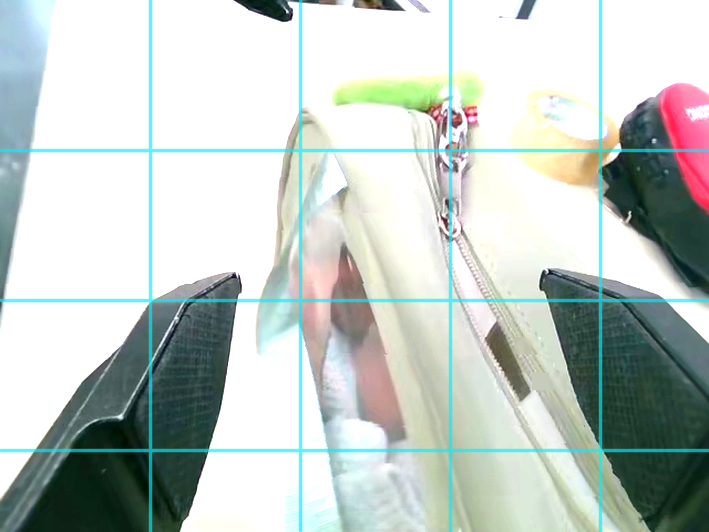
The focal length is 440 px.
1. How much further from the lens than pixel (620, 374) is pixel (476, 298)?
2.4 inches
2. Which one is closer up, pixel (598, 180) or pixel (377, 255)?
pixel (377, 255)
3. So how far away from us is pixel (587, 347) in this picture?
3.3 inches
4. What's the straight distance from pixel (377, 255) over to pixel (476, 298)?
1.3 inches
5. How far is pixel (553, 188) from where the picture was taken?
17.4 inches
